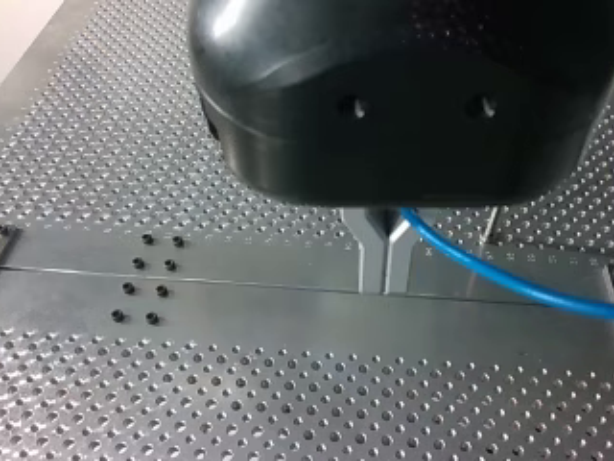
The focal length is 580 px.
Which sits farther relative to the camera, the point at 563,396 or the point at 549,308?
the point at 549,308

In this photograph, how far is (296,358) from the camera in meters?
0.491

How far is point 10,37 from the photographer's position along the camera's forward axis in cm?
181.5

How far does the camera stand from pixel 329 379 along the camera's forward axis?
48.2cm

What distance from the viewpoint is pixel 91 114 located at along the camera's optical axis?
0.722 m

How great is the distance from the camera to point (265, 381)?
48.0 centimetres

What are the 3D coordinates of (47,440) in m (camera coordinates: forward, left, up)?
(0.454, 0.198, -0.160)

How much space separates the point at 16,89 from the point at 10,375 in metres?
0.414

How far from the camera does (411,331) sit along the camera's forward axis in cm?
50.6

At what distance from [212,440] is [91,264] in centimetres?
22.0

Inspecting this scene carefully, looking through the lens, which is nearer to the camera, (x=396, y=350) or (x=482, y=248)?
(x=396, y=350)

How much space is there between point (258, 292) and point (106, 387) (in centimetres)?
14.8

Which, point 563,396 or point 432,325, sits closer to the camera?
point 563,396

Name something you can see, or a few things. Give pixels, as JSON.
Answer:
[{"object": "cable", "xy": [526, 289]}]

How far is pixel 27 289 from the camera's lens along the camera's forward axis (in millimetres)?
548

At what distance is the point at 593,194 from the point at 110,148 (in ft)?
1.764

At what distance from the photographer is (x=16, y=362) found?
49.8 centimetres

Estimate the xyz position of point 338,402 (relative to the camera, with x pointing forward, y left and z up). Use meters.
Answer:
(0.463, -0.025, -0.138)
